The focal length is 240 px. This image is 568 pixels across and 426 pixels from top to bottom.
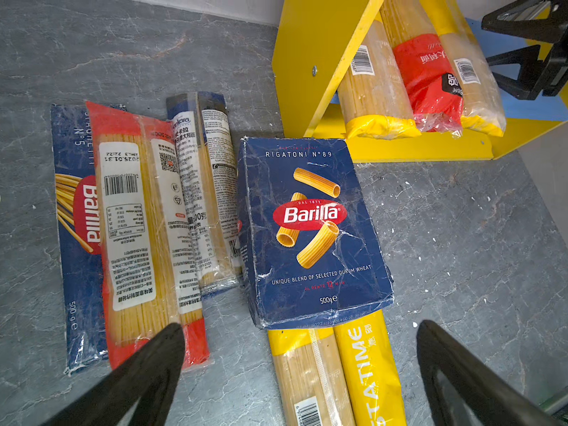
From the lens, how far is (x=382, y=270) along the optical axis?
9.81 inches

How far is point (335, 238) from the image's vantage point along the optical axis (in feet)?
0.871

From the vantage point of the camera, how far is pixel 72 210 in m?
0.259

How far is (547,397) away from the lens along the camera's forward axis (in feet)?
1.195

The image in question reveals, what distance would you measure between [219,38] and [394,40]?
0.309 meters

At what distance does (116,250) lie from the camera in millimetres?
239

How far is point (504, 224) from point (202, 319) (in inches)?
22.93

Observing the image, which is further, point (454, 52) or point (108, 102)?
point (108, 102)

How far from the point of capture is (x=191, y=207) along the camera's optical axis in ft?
0.987

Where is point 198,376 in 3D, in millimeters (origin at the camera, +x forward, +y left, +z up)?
(274, 90, -165)

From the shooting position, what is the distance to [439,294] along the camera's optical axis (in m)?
0.375

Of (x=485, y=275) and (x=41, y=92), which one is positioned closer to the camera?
(x=41, y=92)

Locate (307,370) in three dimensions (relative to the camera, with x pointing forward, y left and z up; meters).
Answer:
(0.274, -0.028, -0.164)

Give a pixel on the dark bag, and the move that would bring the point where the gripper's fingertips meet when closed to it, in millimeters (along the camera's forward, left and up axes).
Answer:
[205, 192], offset (205, 102, 71)

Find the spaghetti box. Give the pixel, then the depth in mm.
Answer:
[78,220], 257 mm

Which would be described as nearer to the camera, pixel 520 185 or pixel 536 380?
pixel 536 380

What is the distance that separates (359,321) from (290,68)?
33.9 cm

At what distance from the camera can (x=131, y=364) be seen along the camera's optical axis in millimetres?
76

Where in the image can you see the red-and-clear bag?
(134, 240)

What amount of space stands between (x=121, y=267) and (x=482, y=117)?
42.6cm
